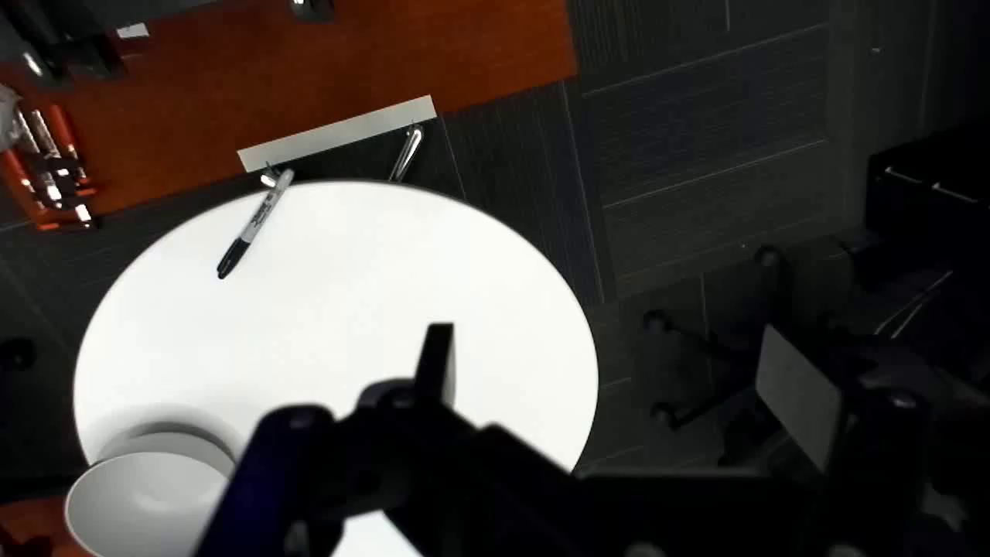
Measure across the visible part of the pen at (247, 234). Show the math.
Physical size ≈ 13.2 cm
Endpoints: (218, 277), (291, 171)
Size in the image = √((291 - 218)² + (277 - 171)²) = 129 px
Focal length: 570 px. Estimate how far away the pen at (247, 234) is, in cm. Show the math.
Depth = focal length · physical size / size in the image = 570 · 13.2 / 129 = 58.3 cm
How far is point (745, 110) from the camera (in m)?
1.423
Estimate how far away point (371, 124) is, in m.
1.266
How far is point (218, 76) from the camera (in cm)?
116.5
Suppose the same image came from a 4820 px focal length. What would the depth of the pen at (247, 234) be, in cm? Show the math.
Depth = focal length · physical size / size in the image = 4820 · 13.2 / 129 = 493.2 cm
